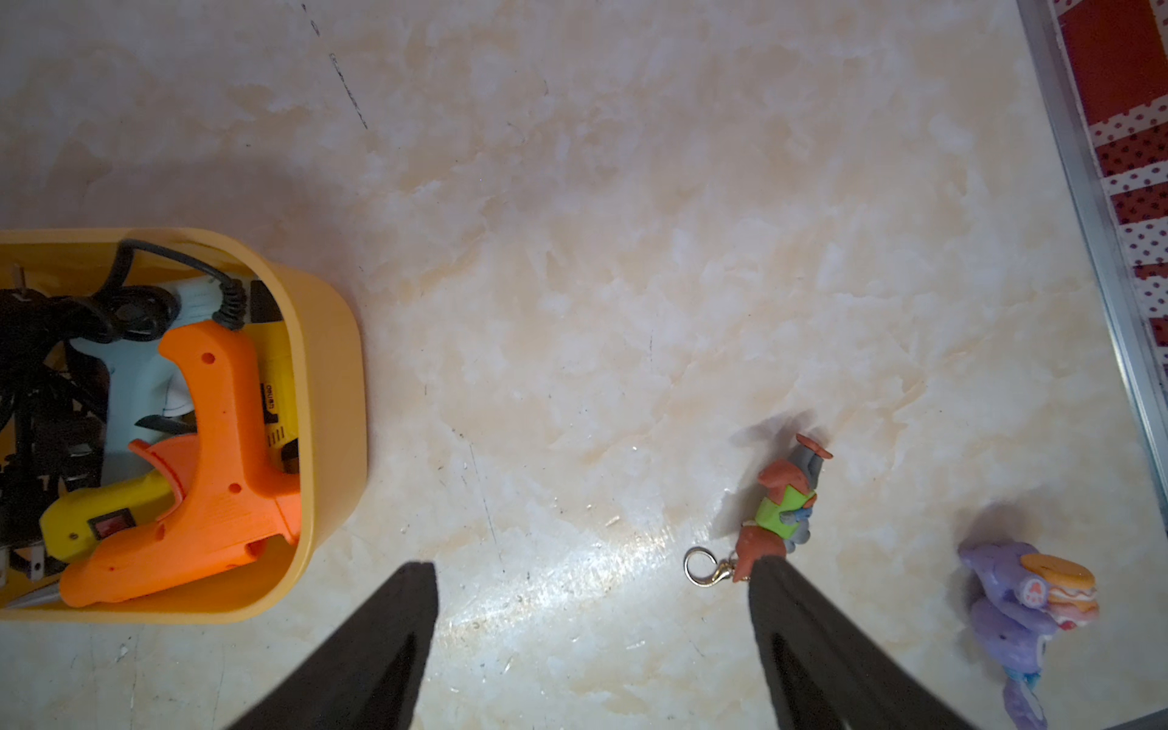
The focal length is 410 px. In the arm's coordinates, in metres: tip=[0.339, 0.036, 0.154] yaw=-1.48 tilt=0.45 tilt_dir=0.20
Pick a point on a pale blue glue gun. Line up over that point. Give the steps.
Pale blue glue gun: at (139, 379)
Where the gripper would land: (601, 446)
Offset right in the image ≈ -0.247 m
Offset up in the image ≈ 0.037 m
Image right, in the arm's axes = (cos(yaw), sin(yaw)) = (cos(-1.48), sin(-1.48)) = (0.091, -0.996)
Image up, in the arm's axes = (-sin(yaw), cos(yaw)) = (0.996, 0.091)
Move = offset right × image right + offset up × image up = -0.247 × (0.091, -0.996) + 0.037 × (0.996, 0.091) = (0.014, 0.249) m
Goal = tip + move = (0.339, 0.036) + (0.014, 0.249) = (0.353, 0.285) m
Distance to move = √(0.014² + 0.249²) = 0.249 m
Lined up before moving (within 0.02 m)? 0.249 ≥ 0.02, so no
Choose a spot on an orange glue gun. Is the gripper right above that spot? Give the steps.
Orange glue gun: at (215, 455)
Where the gripper would land: (601, 446)
Offset right in the image ≈ -0.176 m
Offset up in the image ≈ 0.007 m, after correcting for the viewing angle (in raw pixels, the point is below the landing spot)
Image right, in the arm's axes = (cos(yaw), sin(yaw)) = (cos(-1.48), sin(-1.48)) = (0.091, -0.996)
Image up, in the arm's axes = (-sin(yaw), cos(yaw)) = (0.996, 0.091)
Move = offset right × image right + offset up × image up = -0.176 × (0.091, -0.996) + 0.007 × (0.996, 0.091) = (-0.009, 0.176) m
Goal = tip + move = (0.339, 0.036) + (-0.009, 0.176) = (0.330, 0.212) m
Distance to move = √((-0.009)² + 0.176²) = 0.176 m
Lined up (within 0.02 m)? 0.176 ≥ 0.02, so no
